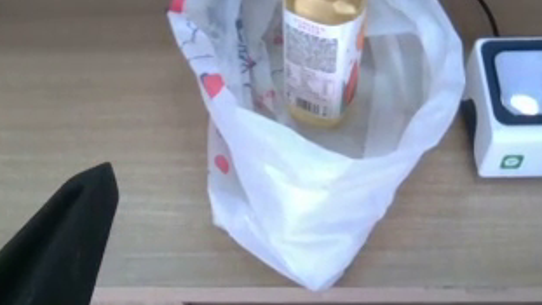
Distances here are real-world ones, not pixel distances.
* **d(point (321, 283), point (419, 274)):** 0.086 m.
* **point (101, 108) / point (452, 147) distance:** 0.331 m.
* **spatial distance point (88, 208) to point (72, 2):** 0.604 m.
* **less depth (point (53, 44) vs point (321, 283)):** Point (321, 283).
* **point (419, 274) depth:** 0.447 m.
